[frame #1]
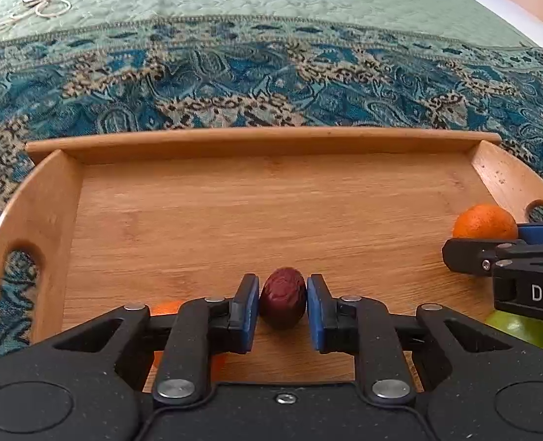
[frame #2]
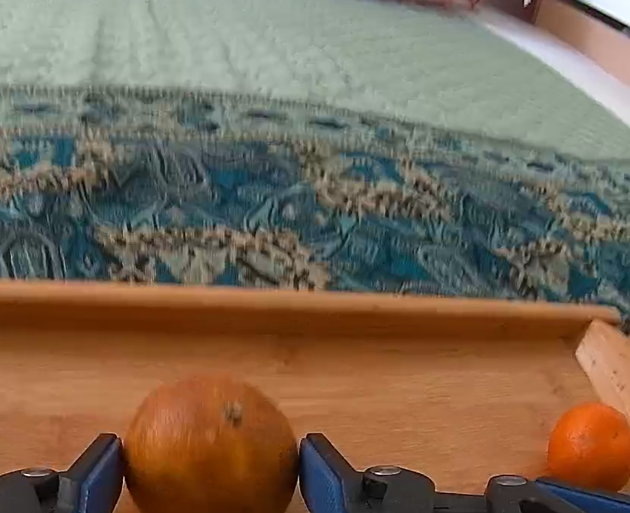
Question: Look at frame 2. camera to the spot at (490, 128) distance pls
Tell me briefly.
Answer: Approximately 58.3 centimeters.

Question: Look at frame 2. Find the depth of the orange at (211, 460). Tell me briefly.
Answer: Depth: 12.7 centimeters.

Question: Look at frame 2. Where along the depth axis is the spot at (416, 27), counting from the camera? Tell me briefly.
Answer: 93.2 centimeters from the camera.

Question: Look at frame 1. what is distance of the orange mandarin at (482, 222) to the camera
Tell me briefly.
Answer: The depth is 18.4 centimeters.

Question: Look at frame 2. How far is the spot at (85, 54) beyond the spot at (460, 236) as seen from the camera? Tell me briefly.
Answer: It's 12.5 centimeters deeper.

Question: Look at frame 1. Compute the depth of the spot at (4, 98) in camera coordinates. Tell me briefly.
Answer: 26.6 centimeters or so.

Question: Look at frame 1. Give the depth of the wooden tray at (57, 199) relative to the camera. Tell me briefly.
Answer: 18.9 centimeters from the camera.

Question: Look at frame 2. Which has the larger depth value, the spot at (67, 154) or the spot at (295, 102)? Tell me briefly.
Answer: My answer is the spot at (295, 102).

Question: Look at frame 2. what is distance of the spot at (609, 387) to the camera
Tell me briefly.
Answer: Close to 27.2 centimeters.

